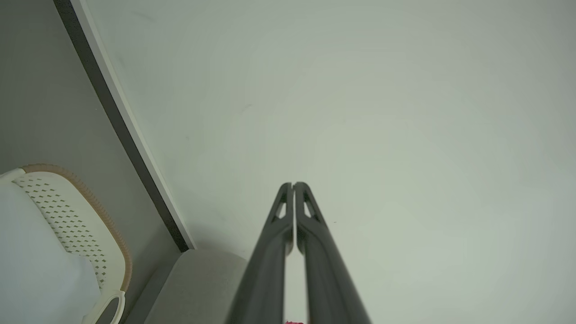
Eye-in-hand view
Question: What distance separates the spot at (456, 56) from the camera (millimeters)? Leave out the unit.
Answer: 458

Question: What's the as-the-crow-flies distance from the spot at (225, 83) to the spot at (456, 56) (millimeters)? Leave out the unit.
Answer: 516

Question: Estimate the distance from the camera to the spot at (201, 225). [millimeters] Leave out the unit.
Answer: 783

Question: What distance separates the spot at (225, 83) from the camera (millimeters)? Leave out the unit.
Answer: 517

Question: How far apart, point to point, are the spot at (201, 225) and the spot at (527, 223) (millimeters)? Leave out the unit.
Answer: 1096

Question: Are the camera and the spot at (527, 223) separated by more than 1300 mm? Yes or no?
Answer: No.

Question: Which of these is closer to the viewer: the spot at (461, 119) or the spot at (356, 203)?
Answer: spot at (461, 119)

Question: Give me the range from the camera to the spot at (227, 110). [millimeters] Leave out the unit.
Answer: 551

